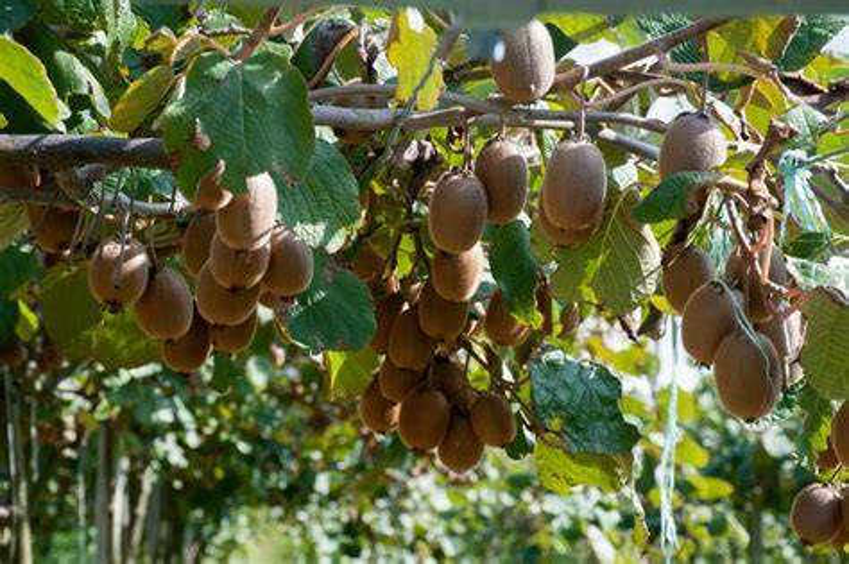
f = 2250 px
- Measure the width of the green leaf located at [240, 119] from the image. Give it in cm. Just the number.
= 11
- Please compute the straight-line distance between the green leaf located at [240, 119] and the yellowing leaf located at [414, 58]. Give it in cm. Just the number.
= 15
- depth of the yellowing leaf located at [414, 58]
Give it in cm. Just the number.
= 173
